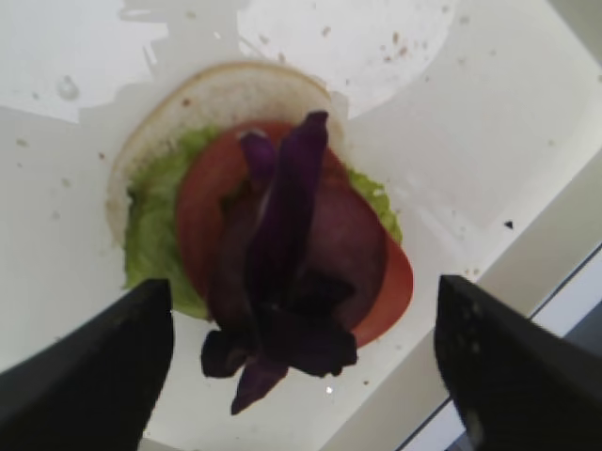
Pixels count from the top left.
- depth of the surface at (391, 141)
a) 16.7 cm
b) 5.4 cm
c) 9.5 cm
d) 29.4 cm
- a)
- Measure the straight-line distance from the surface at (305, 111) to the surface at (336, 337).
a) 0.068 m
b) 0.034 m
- a)
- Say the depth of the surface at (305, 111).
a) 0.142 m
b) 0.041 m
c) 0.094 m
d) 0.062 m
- a)
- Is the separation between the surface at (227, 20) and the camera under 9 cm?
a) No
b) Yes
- a)
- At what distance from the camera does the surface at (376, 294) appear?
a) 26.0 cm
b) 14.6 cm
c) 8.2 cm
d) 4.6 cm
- b)
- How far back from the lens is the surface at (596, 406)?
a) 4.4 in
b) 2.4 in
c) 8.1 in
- b)
